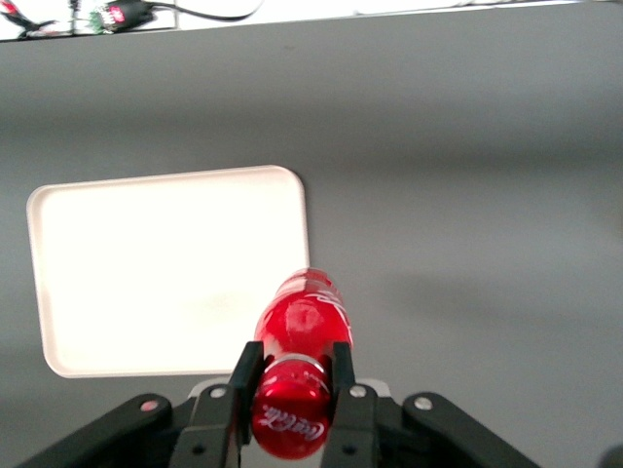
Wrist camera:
What would you say the width of the tray at (165, 268) is?

10.2 inches

What's your best estimate of how long the tray at (165, 268) is?

14.5 inches

Which of the two, the bottle at (298, 374) or the tray at (165, 268), is further from the camera?

the tray

What's the spatial distance between the bottle at (298, 374) and the tray at (165, 268)?

16.3 inches

